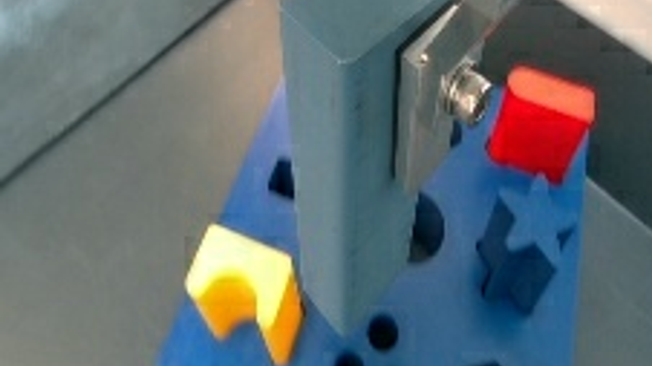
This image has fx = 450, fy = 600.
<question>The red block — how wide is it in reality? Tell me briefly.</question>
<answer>51 millimetres wide.</answer>
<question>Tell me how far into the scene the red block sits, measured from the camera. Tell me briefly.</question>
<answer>280 millimetres from the camera.</answer>
